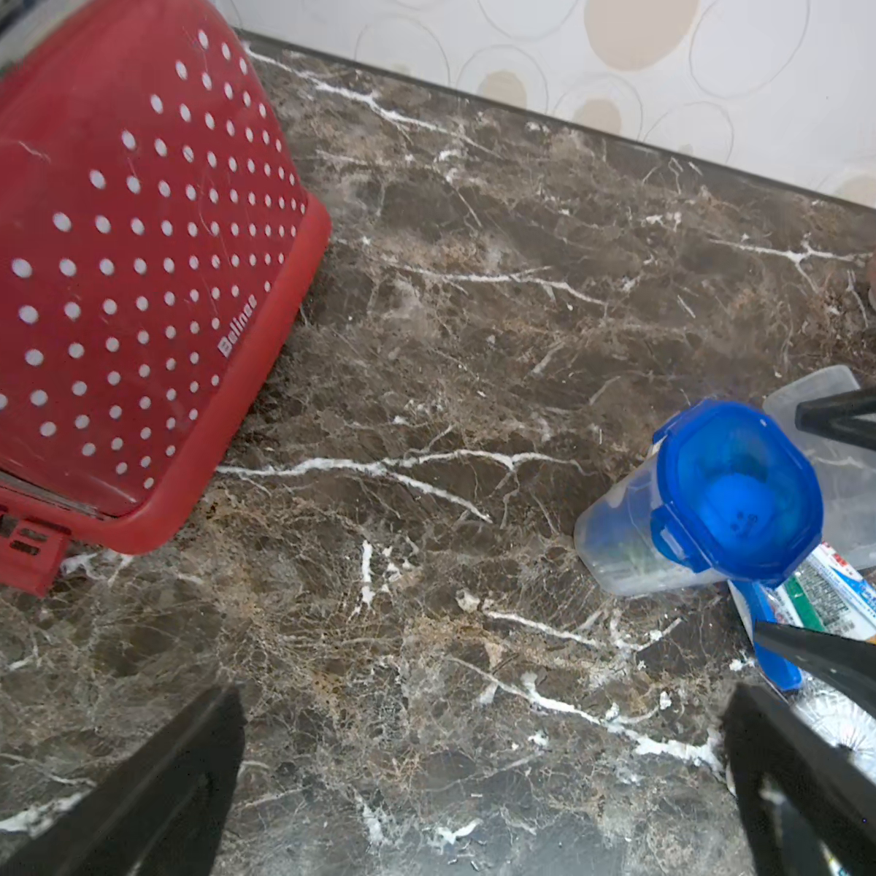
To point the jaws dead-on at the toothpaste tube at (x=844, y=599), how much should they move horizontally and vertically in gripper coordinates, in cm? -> 24.2 cm to the right, 15.1 cm down
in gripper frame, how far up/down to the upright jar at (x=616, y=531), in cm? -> 9.6 cm down
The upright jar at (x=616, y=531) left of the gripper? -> no
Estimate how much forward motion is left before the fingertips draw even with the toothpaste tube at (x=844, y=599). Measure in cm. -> 18.5 cm
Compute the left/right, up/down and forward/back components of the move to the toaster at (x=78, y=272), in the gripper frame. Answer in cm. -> 17.4 cm to the left, 5.2 cm up, 15.6 cm forward
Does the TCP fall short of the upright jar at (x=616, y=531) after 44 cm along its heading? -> no
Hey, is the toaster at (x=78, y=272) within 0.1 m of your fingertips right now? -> no
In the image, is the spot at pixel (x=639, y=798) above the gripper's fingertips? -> no
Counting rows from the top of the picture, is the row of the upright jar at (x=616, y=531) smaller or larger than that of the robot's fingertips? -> smaller
